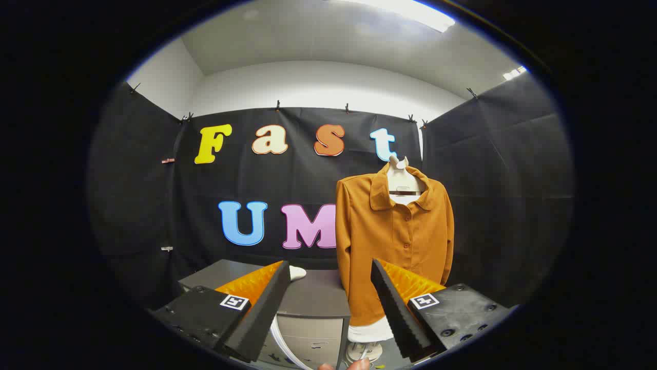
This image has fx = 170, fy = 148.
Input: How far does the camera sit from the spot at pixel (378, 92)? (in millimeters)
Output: 1192 mm.
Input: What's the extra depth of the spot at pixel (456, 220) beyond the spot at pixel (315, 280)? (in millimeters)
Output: 308 mm.
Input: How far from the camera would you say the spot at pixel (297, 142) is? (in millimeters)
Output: 1001 mm.
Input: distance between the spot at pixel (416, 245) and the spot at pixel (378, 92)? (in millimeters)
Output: 1404 mm.
